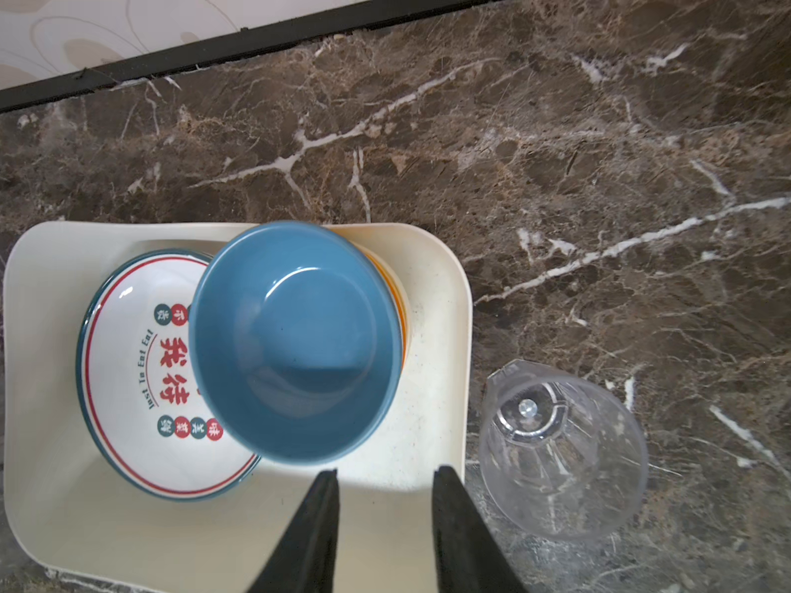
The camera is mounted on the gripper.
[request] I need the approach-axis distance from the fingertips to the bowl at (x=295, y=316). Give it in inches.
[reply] 4.6 in
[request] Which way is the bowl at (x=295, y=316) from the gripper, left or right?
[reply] Left
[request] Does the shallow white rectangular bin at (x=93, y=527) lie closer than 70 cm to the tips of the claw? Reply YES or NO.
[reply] YES
